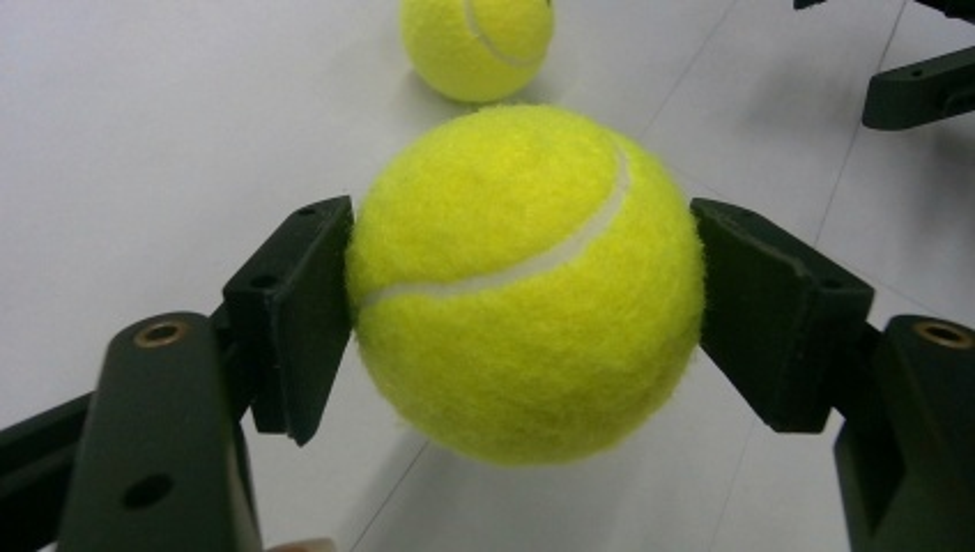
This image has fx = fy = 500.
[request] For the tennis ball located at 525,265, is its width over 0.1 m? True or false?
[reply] false
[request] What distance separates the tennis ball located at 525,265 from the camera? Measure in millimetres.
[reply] 77 mm
